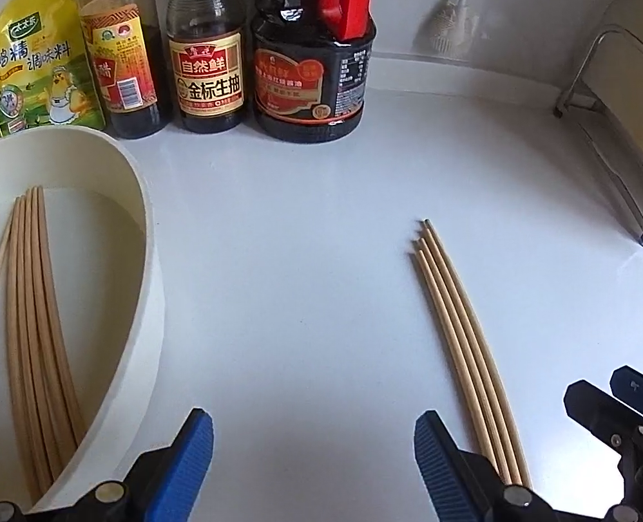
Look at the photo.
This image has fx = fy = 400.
Looking through the camera, point (545,333) is about 10.0 inches away.
Looking through the camera, point (151,177) is about 12.2 inches away.
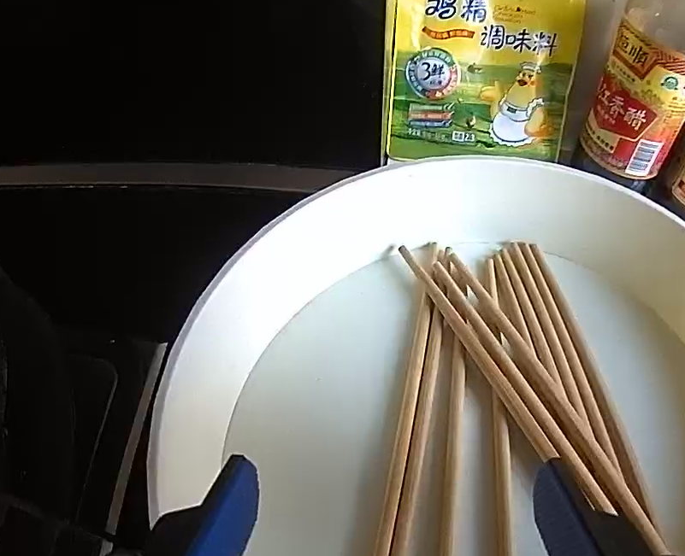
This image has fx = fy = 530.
Looking through the camera, point (620,149) is about 11.8 inches away.
Looking through the camera, point (233,445) is about 8.9 inches away.
